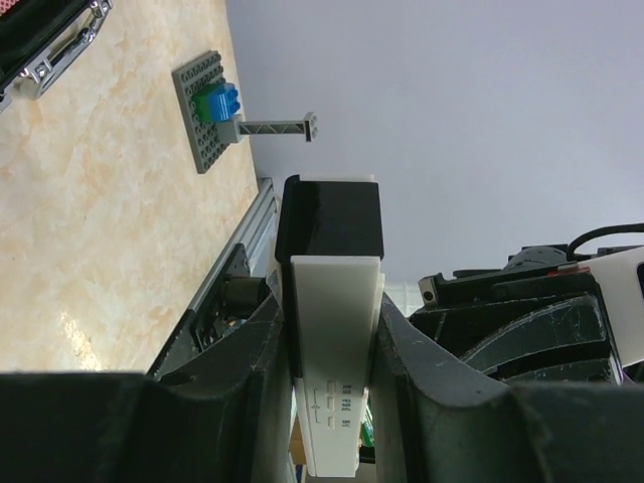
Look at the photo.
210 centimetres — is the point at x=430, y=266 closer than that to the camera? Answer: yes
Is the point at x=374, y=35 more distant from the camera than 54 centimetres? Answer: yes
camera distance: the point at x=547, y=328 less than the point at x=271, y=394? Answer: no
